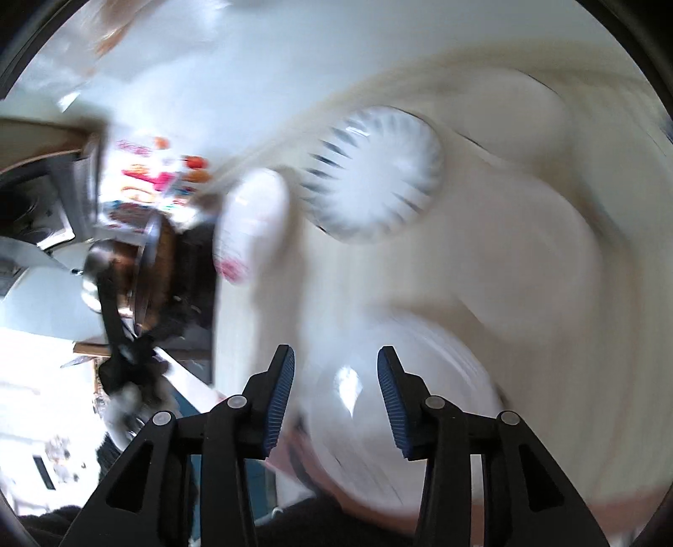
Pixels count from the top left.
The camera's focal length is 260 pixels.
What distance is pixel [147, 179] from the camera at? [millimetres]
497 millimetres
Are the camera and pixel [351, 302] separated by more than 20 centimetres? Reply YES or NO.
YES
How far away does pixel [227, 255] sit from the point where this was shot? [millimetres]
470 millimetres
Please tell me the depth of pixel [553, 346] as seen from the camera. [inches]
6.3 inches
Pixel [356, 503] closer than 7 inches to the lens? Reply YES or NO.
NO
